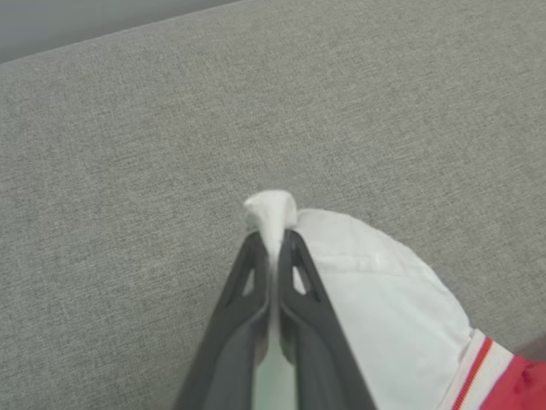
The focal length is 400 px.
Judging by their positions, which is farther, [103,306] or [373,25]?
[373,25]

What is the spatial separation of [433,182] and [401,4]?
5.34 inches

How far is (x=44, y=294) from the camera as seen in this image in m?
0.174

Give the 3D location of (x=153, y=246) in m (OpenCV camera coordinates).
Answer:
(-0.057, 0.020, 0.186)

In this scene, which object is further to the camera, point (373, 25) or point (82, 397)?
point (373, 25)

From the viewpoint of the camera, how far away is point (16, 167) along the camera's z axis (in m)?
0.197

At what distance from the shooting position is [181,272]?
0.183m

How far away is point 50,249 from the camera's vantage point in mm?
181

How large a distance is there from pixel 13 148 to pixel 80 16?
0.303 metres

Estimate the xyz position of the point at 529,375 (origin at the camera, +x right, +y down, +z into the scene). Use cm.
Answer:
(11.5, 7.6, 17.8)

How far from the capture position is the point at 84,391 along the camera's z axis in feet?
0.530

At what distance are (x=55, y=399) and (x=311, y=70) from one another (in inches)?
8.32

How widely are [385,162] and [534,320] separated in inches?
4.16

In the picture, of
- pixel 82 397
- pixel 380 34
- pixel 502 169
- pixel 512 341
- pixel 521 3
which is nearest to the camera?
pixel 82 397

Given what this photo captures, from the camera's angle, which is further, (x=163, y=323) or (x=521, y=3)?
(x=521, y=3)

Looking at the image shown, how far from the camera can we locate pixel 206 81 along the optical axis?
0.751 feet

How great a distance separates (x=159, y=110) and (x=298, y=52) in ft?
0.298

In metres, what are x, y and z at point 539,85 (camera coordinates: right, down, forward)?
(0.163, -0.073, 0.249)

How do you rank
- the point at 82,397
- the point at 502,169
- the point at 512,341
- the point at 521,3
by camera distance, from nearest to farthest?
the point at 82,397, the point at 512,341, the point at 502,169, the point at 521,3

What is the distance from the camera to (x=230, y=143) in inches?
8.33

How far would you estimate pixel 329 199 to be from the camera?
0.205 meters

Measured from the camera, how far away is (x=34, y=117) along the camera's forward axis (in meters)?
0.210

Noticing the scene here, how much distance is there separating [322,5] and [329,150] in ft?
0.377
